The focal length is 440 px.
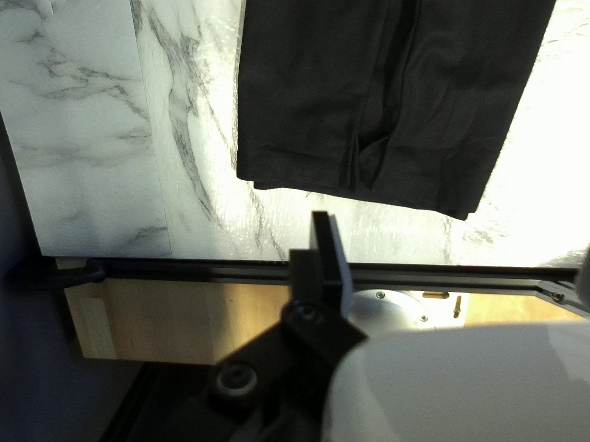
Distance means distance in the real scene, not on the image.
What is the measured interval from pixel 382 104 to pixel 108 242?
32.6cm

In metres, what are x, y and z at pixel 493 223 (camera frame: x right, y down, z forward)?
(0.193, 0.003, 0.448)

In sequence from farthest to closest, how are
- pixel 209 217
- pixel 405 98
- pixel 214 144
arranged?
pixel 209 217, pixel 214 144, pixel 405 98

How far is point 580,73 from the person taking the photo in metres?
0.387

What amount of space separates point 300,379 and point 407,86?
335 mm

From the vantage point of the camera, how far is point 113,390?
739mm

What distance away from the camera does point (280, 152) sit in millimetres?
421

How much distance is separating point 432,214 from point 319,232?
34.3cm

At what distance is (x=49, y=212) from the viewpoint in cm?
48.5

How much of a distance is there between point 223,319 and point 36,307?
0.237m

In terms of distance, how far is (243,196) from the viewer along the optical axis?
0.459 meters

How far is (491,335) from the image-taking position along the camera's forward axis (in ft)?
0.267

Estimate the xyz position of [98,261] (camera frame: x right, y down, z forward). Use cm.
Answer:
(-22.3, 4.6, 50.0)

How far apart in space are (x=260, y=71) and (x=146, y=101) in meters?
0.117

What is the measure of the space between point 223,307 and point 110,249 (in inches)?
5.74

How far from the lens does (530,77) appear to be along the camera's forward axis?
0.391 metres

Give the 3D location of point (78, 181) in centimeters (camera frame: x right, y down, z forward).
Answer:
(-23.0, -4.2, 46.7)

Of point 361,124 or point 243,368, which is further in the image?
point 361,124

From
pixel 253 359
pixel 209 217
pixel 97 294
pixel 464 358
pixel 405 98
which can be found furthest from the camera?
pixel 97 294

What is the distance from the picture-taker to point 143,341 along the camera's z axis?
56.3 cm

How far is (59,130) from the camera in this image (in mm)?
445

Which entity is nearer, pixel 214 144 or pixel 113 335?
pixel 214 144

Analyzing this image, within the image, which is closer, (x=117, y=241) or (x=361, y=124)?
(x=361, y=124)
